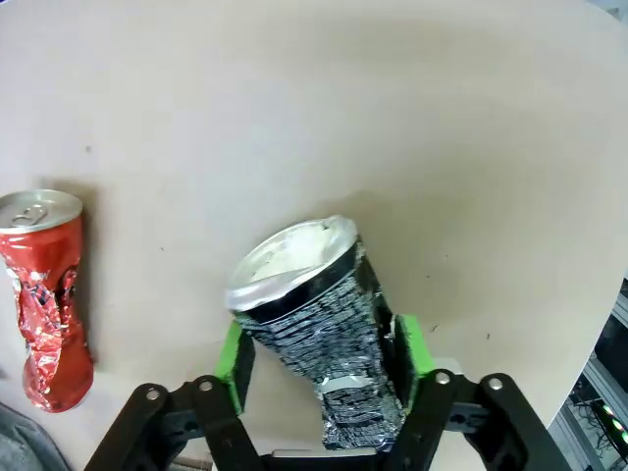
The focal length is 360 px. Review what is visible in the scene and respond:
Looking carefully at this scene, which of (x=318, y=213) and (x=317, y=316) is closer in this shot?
(x=317, y=316)

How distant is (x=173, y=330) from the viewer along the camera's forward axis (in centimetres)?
18.2

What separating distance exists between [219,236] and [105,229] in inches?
2.51

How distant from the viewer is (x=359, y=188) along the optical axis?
5.84 inches

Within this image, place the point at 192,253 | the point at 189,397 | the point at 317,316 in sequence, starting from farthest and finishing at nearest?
the point at 192,253 > the point at 317,316 > the point at 189,397

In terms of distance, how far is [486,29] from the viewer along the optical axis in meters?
0.119

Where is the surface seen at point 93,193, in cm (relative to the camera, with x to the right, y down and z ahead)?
(-11.1, -2.5, 15.4)

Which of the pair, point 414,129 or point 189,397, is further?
point 414,129

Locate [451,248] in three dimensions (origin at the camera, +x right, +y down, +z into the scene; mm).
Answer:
(63, 3, 156)

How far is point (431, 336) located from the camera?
0.175 meters

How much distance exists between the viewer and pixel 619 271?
15.6 cm

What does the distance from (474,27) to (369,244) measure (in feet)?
0.352

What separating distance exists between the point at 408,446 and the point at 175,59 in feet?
0.529

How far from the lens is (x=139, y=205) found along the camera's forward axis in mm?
156

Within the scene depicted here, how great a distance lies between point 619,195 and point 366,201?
0.143m

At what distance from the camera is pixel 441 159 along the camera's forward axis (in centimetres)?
14.2

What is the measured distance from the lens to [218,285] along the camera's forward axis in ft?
0.555

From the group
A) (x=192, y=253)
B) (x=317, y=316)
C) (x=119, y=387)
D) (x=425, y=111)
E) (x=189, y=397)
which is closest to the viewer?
(x=189, y=397)

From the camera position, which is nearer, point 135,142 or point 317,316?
point 317,316

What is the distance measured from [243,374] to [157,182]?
0.093 meters

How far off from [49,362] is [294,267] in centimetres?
15.3

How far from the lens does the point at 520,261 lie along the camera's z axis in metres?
0.157

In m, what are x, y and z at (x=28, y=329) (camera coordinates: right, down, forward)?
(-0.160, 0.048, 0.150)
